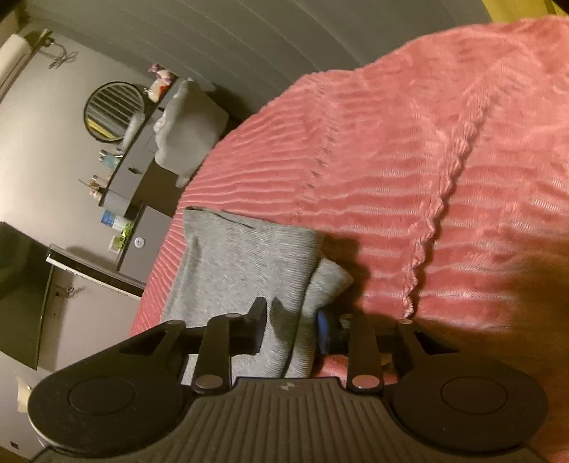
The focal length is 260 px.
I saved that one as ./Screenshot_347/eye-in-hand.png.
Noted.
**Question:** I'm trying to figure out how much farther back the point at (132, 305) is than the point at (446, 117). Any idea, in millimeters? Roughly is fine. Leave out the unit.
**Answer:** 1618

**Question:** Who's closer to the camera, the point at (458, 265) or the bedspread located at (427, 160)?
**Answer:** point at (458, 265)

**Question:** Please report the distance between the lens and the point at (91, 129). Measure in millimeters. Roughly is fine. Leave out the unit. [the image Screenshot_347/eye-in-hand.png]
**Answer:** 1389

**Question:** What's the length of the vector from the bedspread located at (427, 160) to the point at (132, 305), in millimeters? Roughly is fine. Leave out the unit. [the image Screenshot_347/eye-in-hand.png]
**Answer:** 2165

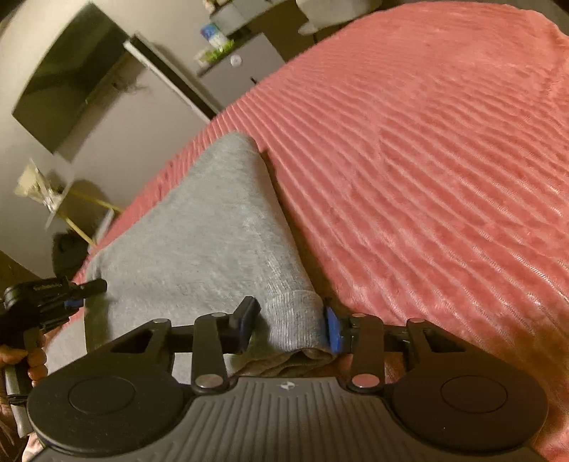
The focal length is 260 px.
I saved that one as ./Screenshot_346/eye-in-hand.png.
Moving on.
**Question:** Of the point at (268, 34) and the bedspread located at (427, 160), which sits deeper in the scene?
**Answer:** point at (268, 34)

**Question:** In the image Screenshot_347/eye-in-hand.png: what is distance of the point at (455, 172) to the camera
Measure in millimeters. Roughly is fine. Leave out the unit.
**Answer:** 128

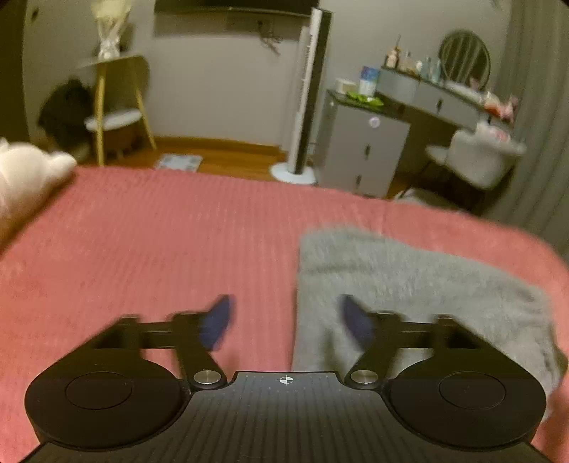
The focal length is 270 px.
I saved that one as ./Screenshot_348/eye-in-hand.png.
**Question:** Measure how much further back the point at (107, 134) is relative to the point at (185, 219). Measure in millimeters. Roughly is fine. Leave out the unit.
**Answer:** 1044

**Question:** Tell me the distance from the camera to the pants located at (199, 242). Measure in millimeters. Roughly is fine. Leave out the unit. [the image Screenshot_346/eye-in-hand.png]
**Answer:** 195

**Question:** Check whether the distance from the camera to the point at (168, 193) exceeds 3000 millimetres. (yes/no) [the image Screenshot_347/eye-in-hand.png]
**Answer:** no

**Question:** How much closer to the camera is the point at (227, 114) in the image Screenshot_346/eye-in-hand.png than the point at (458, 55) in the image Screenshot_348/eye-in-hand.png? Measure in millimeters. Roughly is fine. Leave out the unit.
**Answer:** 768

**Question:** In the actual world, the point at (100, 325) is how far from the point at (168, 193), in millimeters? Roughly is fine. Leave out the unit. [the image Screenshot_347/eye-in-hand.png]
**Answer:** 1220

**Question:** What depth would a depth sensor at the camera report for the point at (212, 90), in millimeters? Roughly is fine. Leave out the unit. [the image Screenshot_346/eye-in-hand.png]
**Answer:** 1296

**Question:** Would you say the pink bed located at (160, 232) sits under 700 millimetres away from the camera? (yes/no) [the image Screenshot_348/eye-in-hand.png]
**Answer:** yes

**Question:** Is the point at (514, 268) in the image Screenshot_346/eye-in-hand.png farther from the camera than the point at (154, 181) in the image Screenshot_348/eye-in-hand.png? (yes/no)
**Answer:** no

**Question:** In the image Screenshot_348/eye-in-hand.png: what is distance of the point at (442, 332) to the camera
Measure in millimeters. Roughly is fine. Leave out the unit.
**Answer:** 79

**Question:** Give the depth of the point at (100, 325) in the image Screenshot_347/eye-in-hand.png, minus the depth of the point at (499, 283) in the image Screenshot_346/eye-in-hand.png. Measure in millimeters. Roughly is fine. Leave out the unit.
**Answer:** 1509

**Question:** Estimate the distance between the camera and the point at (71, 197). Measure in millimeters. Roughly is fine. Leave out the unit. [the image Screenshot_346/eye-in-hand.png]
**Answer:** 1597

